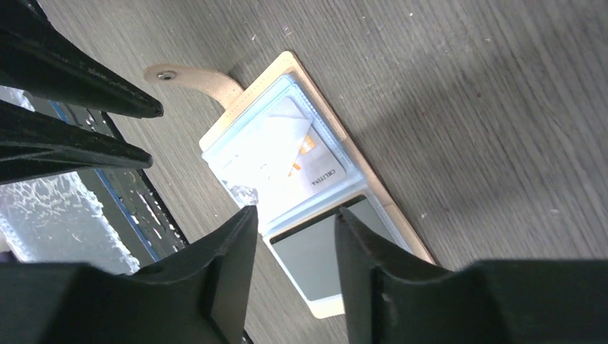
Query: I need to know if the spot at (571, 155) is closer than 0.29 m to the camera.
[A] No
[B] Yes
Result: B
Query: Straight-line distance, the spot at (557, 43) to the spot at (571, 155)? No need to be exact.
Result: 0.04 m
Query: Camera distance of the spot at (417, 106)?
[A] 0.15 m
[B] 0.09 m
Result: A
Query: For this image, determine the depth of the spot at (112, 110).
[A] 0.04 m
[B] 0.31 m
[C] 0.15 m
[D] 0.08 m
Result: C
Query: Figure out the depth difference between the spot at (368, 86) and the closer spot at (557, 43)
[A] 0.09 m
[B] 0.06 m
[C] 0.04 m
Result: C
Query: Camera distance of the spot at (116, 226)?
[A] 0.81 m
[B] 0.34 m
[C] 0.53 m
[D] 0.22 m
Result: B
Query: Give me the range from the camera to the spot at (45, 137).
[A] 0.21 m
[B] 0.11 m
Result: B
